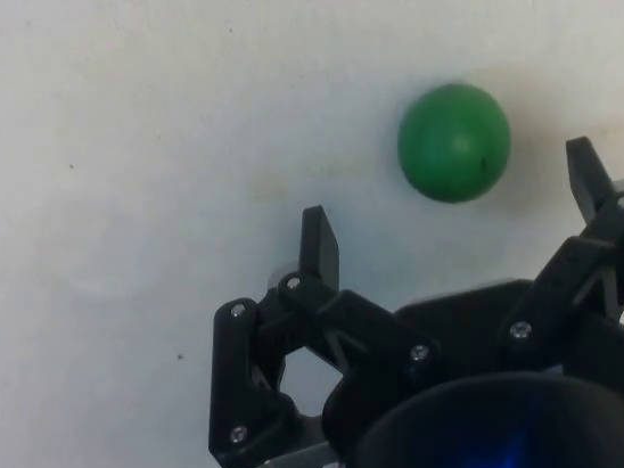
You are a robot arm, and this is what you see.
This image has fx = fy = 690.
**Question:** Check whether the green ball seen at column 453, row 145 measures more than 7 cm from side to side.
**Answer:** Nope

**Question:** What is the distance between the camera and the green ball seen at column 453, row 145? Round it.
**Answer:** 0.24 m

